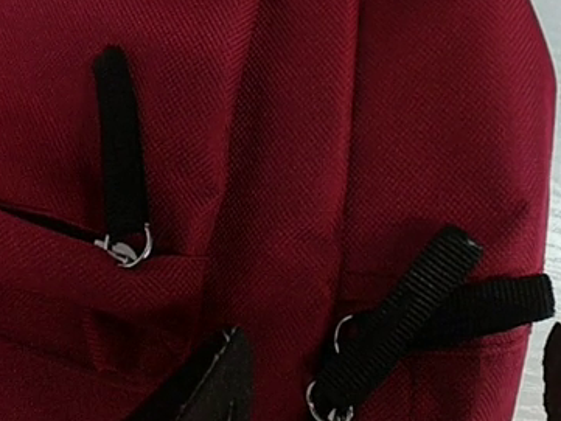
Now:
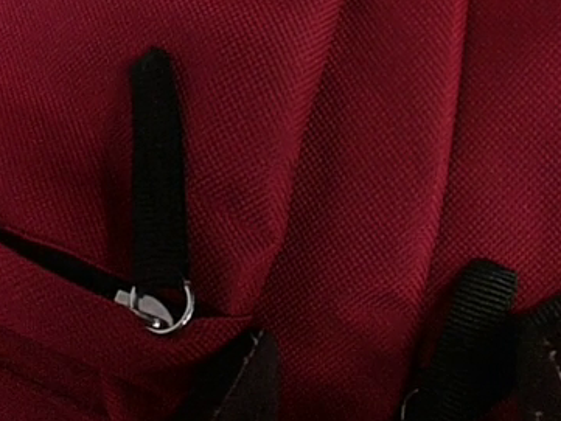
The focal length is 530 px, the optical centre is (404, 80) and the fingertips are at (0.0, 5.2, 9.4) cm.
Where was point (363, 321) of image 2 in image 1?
[291, 256]
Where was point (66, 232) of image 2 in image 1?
[51, 201]
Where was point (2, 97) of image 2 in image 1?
out of view
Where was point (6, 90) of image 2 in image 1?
out of view
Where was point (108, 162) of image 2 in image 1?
[82, 144]
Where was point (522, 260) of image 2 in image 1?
[419, 193]
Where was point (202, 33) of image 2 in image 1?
[149, 30]
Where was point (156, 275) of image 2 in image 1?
[123, 222]
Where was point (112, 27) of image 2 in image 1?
[78, 33]
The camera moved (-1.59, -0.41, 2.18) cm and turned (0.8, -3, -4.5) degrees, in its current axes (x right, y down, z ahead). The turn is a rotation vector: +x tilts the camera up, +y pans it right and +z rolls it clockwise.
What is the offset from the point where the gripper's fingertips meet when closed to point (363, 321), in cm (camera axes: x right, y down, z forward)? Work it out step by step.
Match in image 1: (291, 256)
Lens distortion: too large to triangulate
Depth ≈ 9.1 cm
Right of the camera ≈ -0.8 cm
Down from the camera ≈ 4.5 cm
From the fingertips = (right, down, depth) − fingertips = (-0.8, 4.5, 9.1) − (0.0, 5.2, 9.4) = (-0.8, -0.7, -0.3) cm
Is that point where the fingertips would close? yes
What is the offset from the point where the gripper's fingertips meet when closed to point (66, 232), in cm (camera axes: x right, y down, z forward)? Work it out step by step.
Match in image 1: (51, 201)
Lens distortion: too large to triangulate
Depth ≈ 8.8 cm
Right of the camera ≈ -6.7 cm
Down from the camera ≈ 3.0 cm
From the fingertips = (right, down, depth) − fingertips = (-6.7, 3.0, 8.8) − (0.0, 5.2, 9.4) = (-6.7, -2.2, -0.6) cm
Is that point where the fingertips would close? no
